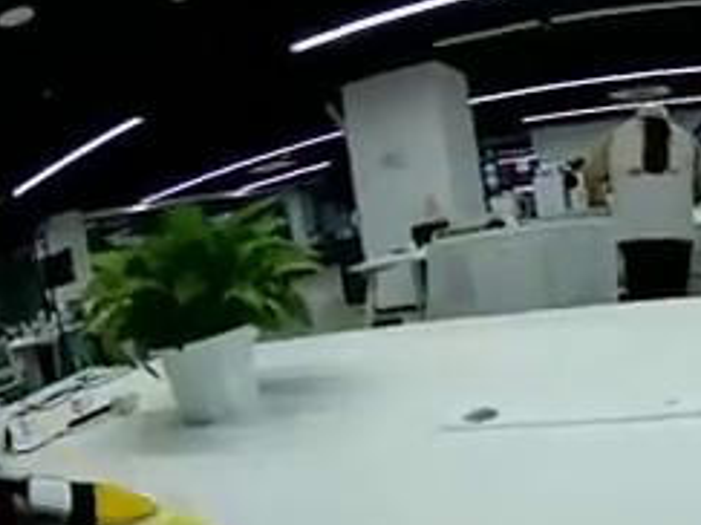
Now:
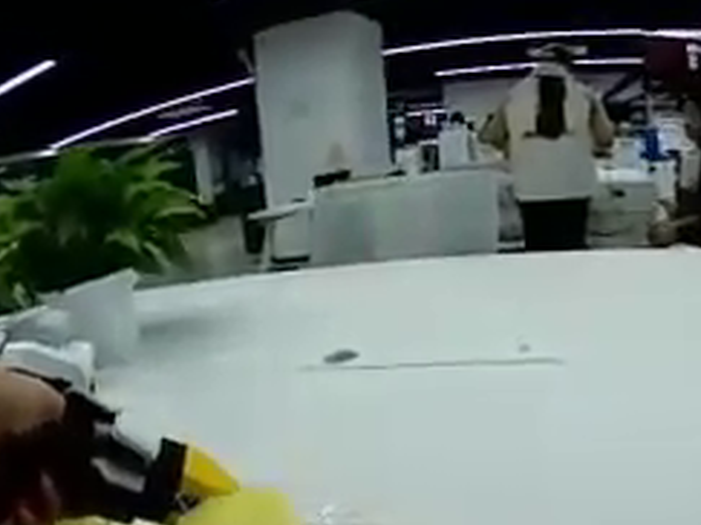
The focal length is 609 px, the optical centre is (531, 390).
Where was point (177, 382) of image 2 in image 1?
[305, 441]
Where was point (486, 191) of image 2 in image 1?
[598, 237]
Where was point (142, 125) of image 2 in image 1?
[234, 179]
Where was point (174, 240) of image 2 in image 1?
[292, 296]
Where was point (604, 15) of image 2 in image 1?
[685, 53]
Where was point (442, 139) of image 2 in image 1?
[537, 186]
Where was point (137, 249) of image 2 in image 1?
[257, 306]
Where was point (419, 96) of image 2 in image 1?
[508, 143]
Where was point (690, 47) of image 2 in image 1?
out of view
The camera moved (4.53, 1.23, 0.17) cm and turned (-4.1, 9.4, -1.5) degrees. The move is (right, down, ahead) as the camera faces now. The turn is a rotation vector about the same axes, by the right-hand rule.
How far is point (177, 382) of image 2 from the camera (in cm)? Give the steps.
In image 1: (305, 441)
Lens distortion: too large to triangulate
Depth by eye ≈ 63.4 cm
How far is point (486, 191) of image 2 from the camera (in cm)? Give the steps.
In image 1: (598, 237)
Lens distortion: too large to triangulate
Depth by eye ≈ 122.5 cm
